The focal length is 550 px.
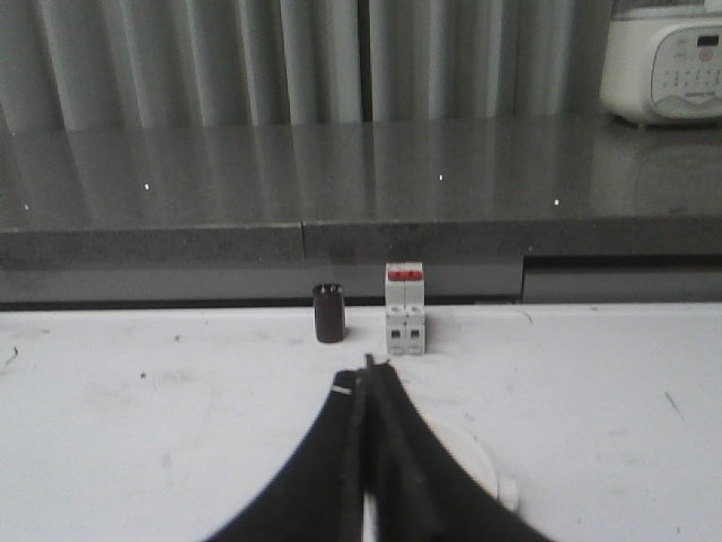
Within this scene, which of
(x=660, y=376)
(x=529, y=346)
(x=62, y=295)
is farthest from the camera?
(x=62, y=295)

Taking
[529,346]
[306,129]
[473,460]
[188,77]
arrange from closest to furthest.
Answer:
1. [473,460]
2. [529,346]
3. [306,129]
4. [188,77]

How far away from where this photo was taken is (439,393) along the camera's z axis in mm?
459

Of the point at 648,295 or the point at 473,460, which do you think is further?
the point at 648,295

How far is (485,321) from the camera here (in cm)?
55.8

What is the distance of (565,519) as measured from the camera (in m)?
0.338

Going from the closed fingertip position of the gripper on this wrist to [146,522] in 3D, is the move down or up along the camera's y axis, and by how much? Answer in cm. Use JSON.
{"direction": "down", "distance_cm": 13.4}

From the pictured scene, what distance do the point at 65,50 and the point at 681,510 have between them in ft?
4.173

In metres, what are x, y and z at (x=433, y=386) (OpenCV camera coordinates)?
(0.064, 0.108, 0.467)

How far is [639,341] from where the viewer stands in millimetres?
513

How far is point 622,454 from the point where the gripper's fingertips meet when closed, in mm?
337

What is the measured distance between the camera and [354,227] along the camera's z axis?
564 millimetres

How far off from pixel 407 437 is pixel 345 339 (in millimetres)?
461

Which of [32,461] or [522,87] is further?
[522,87]

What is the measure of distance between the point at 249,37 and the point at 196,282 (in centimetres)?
67.8

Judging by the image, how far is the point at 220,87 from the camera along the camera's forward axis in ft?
3.810

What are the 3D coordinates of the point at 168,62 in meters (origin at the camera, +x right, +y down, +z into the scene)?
(-0.396, -0.409, 1.173)

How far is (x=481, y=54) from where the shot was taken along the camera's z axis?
3.639 ft

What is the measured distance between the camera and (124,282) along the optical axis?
613 mm

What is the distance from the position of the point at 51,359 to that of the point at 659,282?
1.982 ft

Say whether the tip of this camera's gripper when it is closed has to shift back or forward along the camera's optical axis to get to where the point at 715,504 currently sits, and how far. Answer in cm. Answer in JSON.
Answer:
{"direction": "forward", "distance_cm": 22.5}

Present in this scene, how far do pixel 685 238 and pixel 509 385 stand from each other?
238 mm

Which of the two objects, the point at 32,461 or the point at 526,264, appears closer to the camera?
the point at 32,461

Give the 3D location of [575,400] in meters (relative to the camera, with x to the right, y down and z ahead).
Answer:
(0.172, 0.112, 0.441)

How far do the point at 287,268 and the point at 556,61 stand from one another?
797mm

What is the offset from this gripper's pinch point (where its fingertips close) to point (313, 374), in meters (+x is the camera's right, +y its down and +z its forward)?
(-0.042, 0.071, 0.375)

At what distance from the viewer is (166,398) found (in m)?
0.470
